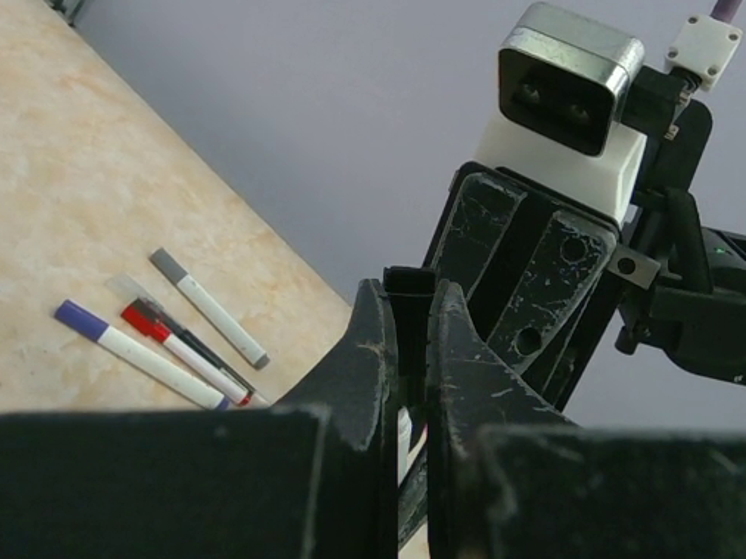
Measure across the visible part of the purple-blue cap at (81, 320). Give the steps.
Actual size ≈ 3.0 cm
Opposite edges: (59, 307), (102, 333)
Size in the image = √((102 - 59)² + (333 - 307)²) = 50 px
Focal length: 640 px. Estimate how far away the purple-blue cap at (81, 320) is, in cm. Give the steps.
Depth = focal length · actual size / size in the image = 640 · 3.0 / 50 = 38.4 cm
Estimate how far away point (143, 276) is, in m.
0.474
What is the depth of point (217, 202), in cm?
63.1
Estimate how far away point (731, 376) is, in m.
0.290
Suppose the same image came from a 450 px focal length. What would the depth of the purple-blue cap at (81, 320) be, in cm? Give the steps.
Depth = focal length · actual size / size in the image = 450 · 3.0 / 50 = 27.0 cm
